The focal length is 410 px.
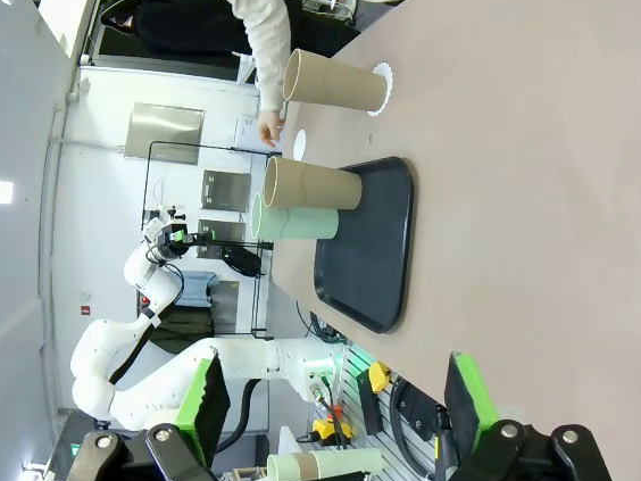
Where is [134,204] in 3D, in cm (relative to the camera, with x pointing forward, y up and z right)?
(405.0, 39.3, -195.9)

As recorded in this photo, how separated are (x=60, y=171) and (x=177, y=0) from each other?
2.690 meters

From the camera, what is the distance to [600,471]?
70 millimetres

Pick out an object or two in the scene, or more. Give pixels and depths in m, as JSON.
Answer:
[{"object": "mint green cup", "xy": [298, 223], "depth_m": 0.753}, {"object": "tan cup", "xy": [336, 82], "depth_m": 0.615}]

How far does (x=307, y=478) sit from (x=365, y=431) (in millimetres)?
188

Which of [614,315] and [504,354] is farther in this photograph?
[504,354]

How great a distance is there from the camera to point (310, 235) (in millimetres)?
784

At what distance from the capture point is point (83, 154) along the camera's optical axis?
384.3 cm

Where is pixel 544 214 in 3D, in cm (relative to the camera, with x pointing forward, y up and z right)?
(34.7, 2.6, 21.0)

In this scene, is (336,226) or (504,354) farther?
(336,226)

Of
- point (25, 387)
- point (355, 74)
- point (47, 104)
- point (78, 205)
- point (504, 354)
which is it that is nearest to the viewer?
point (504, 354)

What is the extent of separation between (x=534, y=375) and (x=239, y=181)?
4.300 metres

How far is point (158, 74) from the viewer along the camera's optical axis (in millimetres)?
4075

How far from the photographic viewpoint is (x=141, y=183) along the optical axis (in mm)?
4067

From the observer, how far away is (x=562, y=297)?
1.054ft

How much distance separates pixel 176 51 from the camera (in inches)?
92.68

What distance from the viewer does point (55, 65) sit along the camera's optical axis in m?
3.130

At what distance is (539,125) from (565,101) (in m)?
0.039
